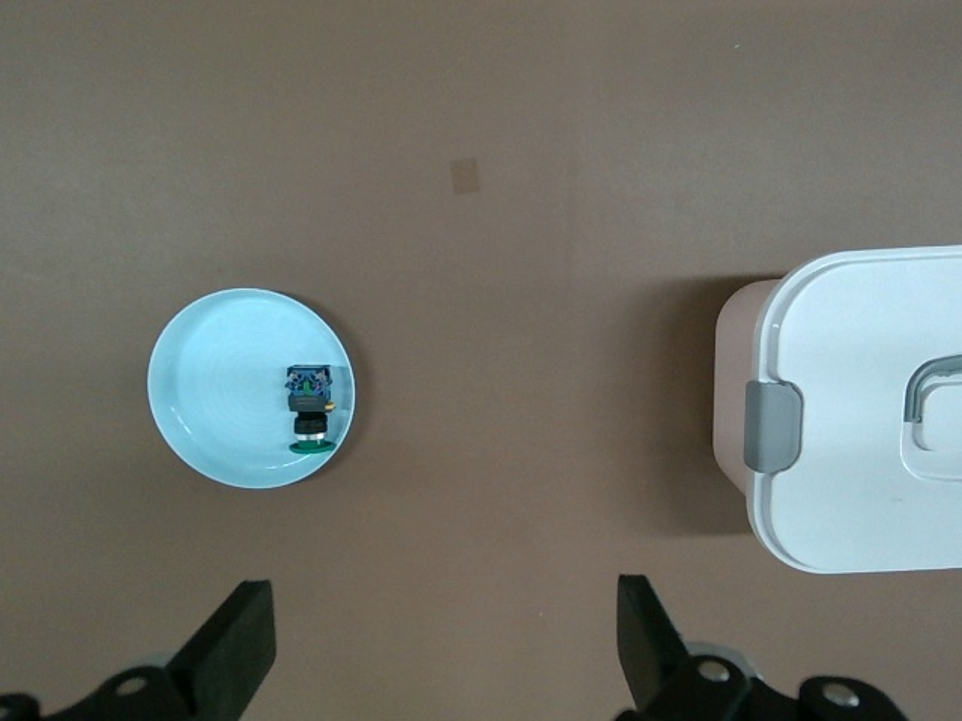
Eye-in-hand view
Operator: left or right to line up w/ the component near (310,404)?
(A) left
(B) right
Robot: A
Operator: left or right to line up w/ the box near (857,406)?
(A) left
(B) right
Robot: B
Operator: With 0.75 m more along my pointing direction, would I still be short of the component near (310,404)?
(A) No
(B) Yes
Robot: A
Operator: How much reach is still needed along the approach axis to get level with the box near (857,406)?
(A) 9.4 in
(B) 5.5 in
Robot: A
